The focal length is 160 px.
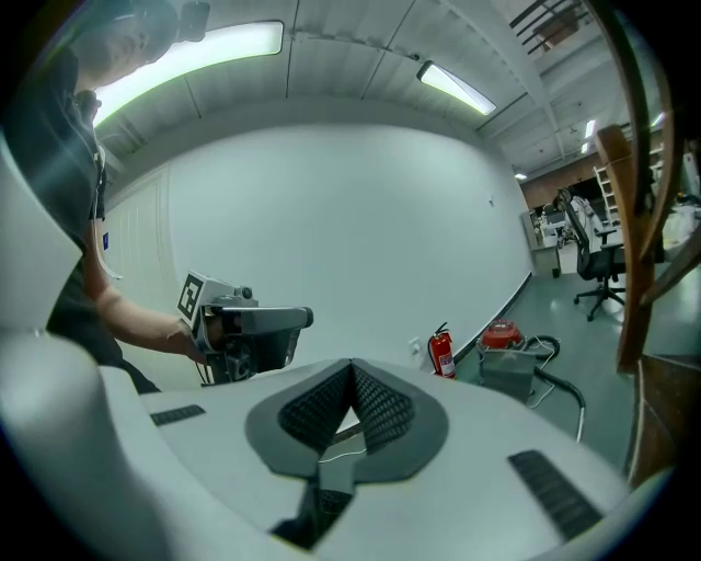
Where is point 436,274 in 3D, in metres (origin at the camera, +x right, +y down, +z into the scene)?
(0.655, -0.023, 1.160)

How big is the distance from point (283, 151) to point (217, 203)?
544 mm

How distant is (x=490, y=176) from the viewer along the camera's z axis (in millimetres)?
1665

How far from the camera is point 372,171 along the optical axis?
3.550ft

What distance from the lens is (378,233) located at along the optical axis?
1.04m

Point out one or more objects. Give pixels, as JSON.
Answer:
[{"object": "vacuum cleaner", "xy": [505, 339]}]

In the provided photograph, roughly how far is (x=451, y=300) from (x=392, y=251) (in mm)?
656

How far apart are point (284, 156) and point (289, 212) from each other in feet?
1.41

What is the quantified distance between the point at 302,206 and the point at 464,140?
2468 mm

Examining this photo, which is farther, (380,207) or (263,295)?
(380,207)

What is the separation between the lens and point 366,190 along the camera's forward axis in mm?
1051

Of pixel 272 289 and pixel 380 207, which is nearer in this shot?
pixel 272 289

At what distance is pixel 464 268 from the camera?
1268mm

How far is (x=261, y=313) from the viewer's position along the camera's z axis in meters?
0.16

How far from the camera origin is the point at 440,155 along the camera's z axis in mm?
1356

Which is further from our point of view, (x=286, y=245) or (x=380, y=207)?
(x=380, y=207)

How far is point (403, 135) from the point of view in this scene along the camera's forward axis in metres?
1.23

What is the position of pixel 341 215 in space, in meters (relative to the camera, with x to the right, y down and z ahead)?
(-0.054, -0.388, 0.985)
